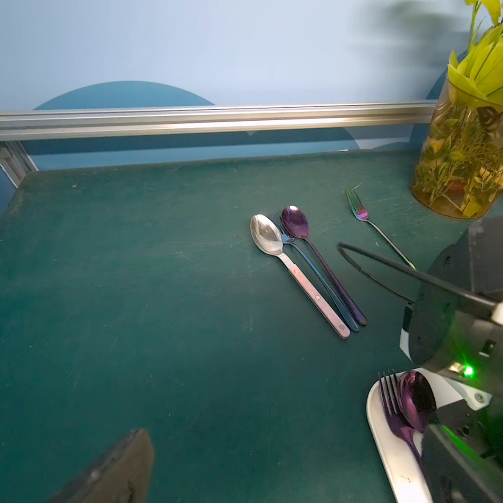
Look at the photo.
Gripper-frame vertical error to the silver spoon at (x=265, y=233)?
The gripper should go 0.048 m down.

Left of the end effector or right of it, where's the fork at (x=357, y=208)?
Right, I think.

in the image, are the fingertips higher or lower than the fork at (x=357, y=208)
In the image, the fingertips appear lower than the fork at (x=357, y=208).

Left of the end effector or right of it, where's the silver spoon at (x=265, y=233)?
Left, I think.

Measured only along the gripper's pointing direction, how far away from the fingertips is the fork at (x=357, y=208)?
0.387 m or so.

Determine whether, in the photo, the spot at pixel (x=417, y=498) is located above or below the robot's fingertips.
In the photo, the spot at pixel (x=417, y=498) is below the robot's fingertips.

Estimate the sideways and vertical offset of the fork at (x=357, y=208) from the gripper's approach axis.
Shift 0.115 m right and 0.038 m down.

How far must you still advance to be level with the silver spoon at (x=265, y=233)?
Looks like 0.306 m.

